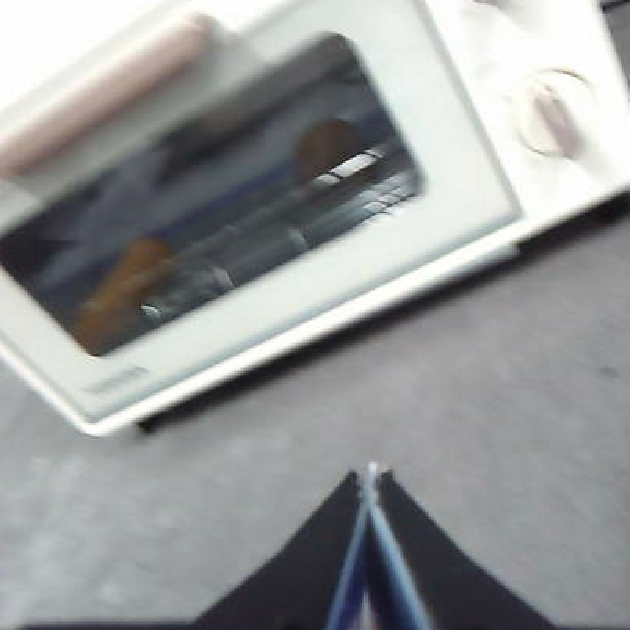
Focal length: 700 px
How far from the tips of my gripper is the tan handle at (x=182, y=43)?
Approximately 225 mm.
